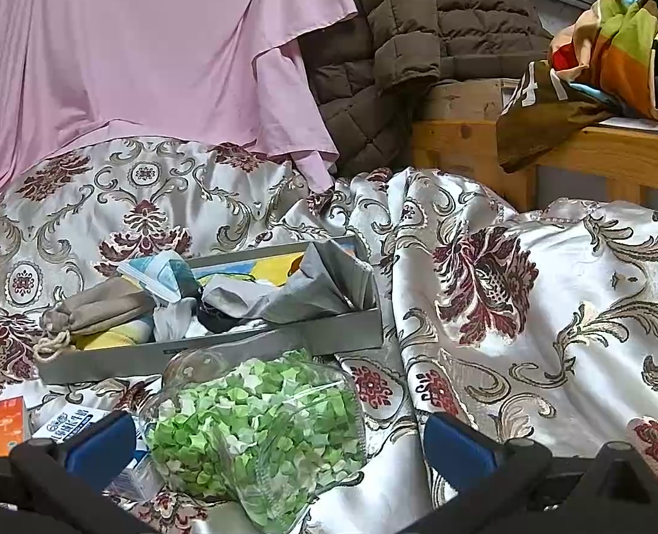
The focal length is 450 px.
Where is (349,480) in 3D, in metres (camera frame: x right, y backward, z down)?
(0.014, -0.231, 0.118)

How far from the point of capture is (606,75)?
41.3 centimetres

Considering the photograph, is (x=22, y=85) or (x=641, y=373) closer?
(x=641, y=373)

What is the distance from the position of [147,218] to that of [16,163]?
23.09 inches

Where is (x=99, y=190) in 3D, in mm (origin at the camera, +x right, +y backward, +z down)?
(-382, -683, -136)

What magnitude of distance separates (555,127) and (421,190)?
0.196 metres

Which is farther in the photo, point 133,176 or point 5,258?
point 133,176

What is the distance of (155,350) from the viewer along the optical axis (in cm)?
36.7

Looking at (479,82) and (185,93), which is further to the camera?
(185,93)

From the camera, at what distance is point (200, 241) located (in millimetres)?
674

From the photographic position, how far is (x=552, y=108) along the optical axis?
475mm

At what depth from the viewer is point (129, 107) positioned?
0.980 meters

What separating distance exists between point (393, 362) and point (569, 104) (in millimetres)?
378

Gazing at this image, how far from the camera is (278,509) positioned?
21.8 cm

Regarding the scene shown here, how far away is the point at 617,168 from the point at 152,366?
0.515m

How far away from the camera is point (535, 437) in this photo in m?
0.255

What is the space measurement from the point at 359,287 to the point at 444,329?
3.57 inches

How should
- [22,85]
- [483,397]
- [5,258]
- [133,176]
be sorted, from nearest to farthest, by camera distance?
[483,397]
[5,258]
[133,176]
[22,85]

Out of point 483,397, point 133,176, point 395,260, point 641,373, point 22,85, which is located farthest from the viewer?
point 22,85

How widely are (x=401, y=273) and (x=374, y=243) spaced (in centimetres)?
18.8

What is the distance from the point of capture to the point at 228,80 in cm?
106.5

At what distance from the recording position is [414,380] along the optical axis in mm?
281

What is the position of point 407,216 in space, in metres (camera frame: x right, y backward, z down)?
(0.094, -0.538, -0.062)
